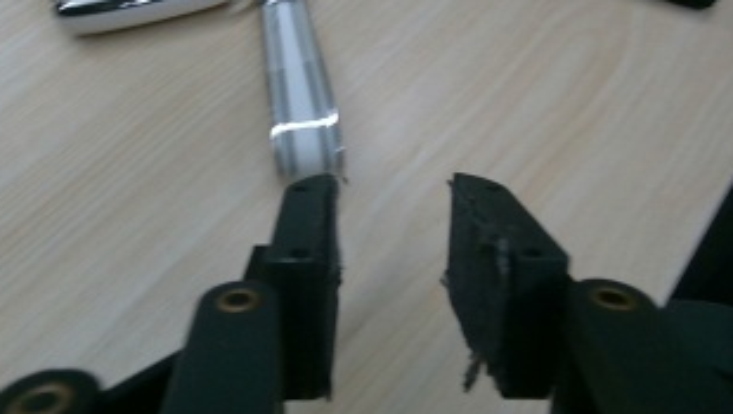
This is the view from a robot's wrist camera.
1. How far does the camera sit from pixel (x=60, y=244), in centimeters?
about 14 cm
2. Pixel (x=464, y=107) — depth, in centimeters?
about 17 cm
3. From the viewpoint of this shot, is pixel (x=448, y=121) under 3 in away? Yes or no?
no
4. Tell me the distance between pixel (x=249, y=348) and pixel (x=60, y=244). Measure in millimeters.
about 104 mm
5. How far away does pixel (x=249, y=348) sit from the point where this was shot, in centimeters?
about 6 cm
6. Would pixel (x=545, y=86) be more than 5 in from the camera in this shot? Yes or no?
yes
